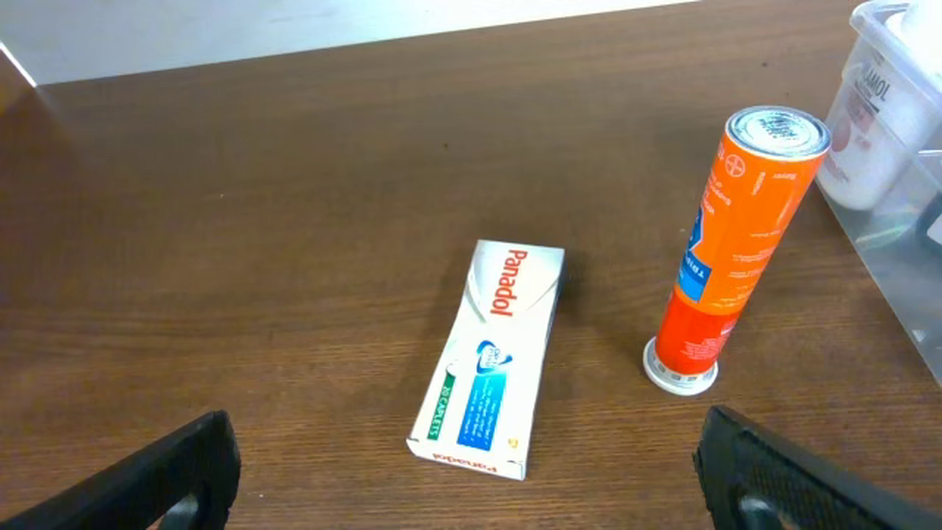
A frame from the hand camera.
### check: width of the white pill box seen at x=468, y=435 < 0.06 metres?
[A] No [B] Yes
B

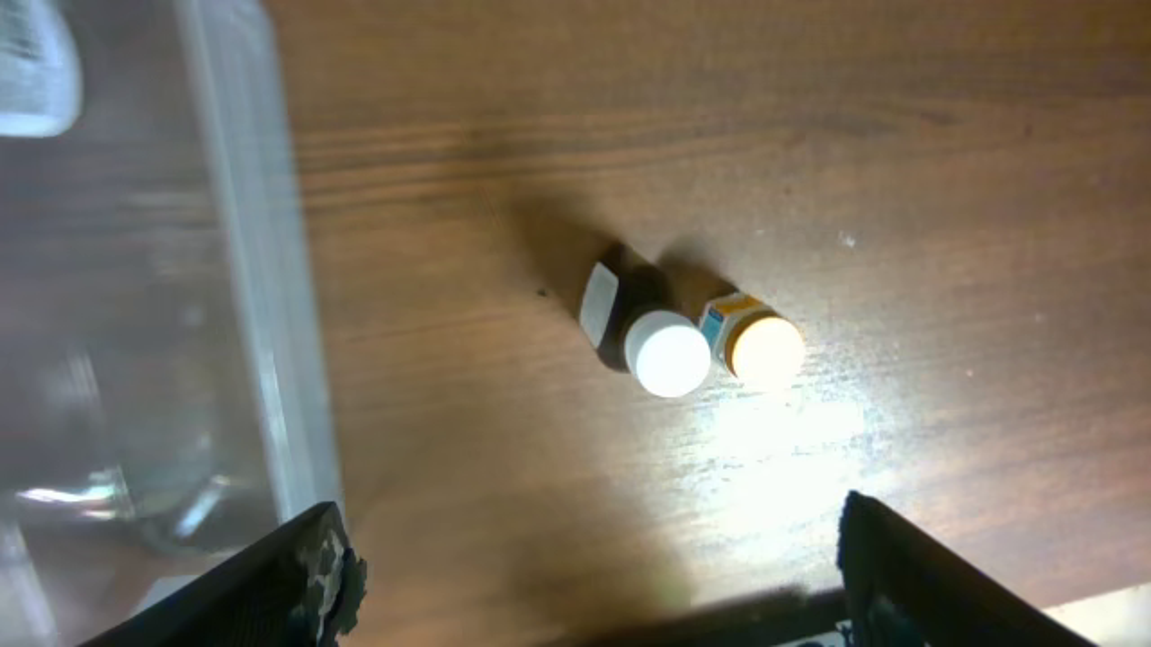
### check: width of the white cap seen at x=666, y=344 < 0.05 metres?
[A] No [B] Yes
B

